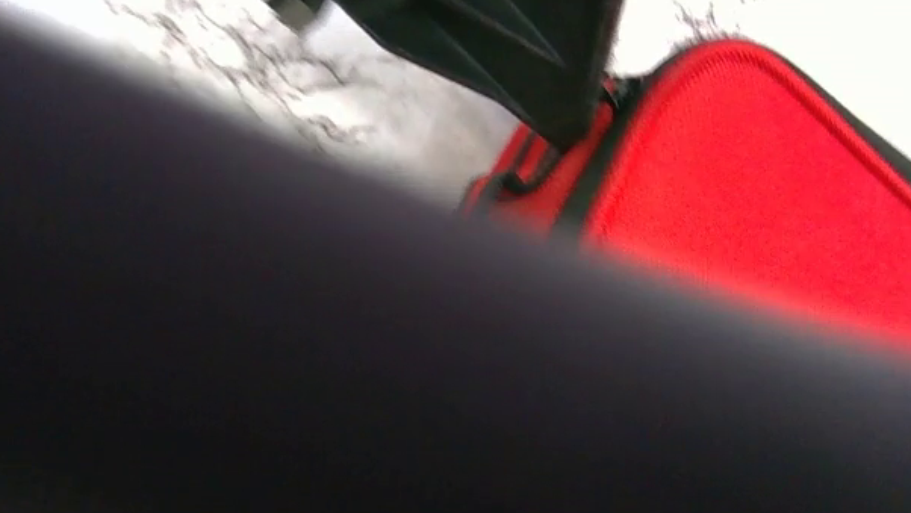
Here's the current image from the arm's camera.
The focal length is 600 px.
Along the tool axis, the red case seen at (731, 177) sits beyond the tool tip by 4.7 centimetres.
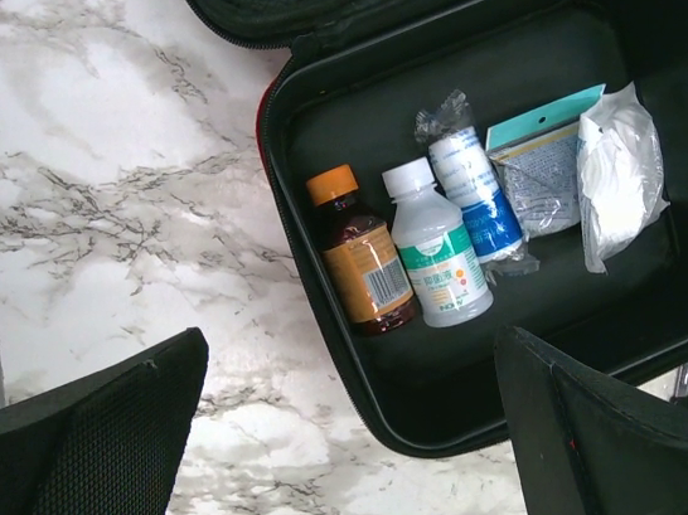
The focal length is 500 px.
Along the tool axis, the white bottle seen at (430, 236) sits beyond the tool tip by 12.1 centimetres.
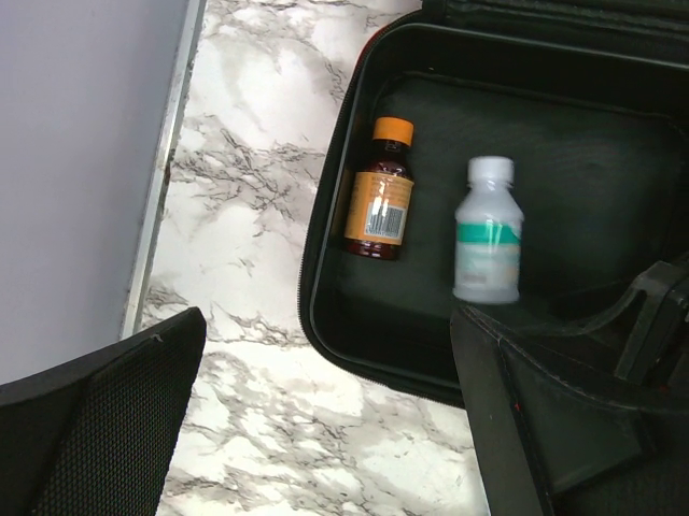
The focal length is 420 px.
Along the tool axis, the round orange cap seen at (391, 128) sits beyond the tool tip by 18.5 centimetres.
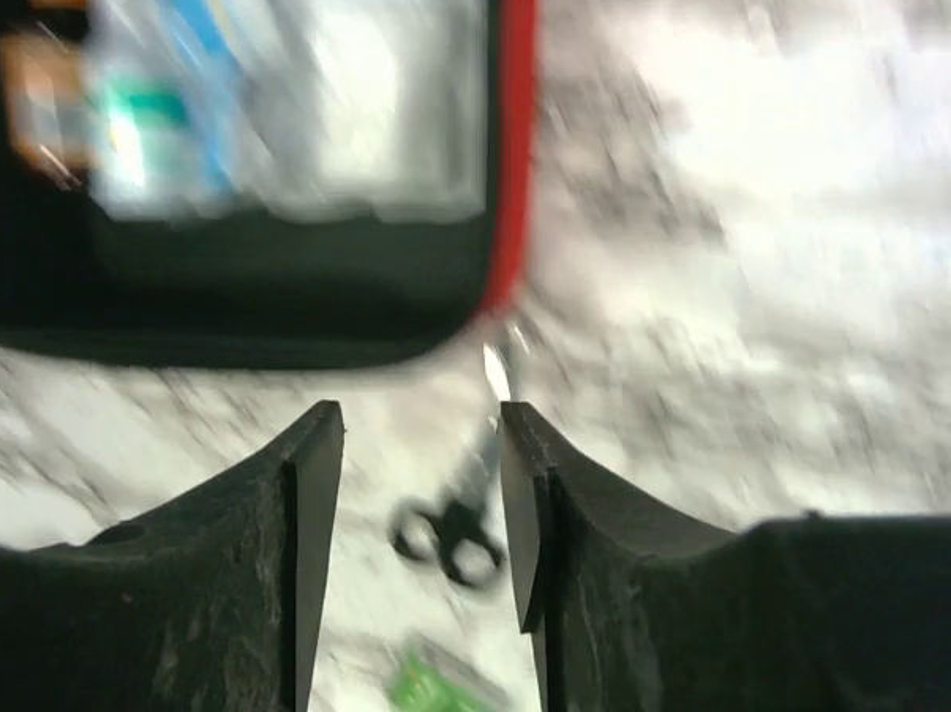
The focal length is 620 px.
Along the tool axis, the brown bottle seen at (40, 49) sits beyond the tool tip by 19.7 centimetres.
